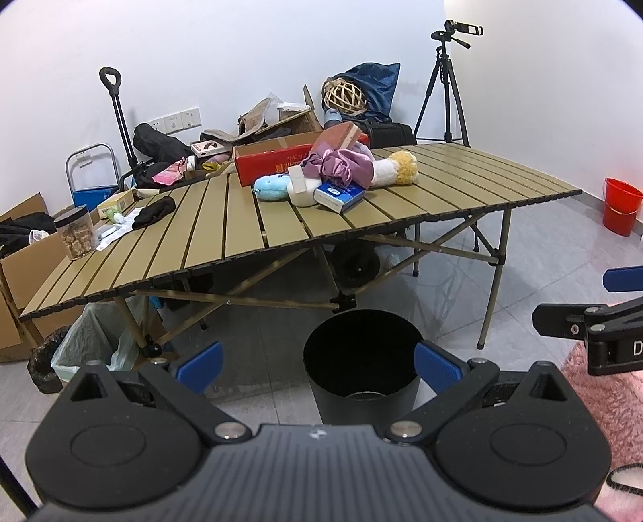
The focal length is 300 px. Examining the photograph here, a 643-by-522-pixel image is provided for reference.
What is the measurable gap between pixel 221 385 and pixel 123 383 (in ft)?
2.666

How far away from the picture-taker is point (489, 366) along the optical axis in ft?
0.283

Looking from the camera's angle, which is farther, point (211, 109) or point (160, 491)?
point (211, 109)

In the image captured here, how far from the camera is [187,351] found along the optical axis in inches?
36.56

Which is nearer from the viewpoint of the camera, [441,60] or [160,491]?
[160,491]

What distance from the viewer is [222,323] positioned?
3.415 ft

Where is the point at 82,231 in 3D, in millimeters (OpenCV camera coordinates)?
(-487, -77, 473)

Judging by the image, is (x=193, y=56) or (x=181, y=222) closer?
(x=181, y=222)

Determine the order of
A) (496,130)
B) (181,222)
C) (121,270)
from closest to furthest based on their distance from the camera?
(121,270)
(181,222)
(496,130)

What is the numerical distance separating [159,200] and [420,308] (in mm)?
853

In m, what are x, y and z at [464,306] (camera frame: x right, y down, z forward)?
(0.501, 0.131, 0.949)

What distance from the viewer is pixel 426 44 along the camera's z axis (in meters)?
1.251

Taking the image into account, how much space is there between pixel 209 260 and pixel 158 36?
135.5cm

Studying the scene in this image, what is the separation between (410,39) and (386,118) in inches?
24.15

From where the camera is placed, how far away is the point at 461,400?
0.228 ft

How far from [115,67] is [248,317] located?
53.12 inches

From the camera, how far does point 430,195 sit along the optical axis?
1.616ft

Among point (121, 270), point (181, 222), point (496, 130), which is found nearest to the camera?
point (121, 270)

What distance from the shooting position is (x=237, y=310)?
109.6 centimetres

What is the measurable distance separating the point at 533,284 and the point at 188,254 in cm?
118.8

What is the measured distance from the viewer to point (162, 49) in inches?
38.38

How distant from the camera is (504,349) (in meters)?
0.758

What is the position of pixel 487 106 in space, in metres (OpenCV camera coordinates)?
(1.513, -1.468, 2.105)
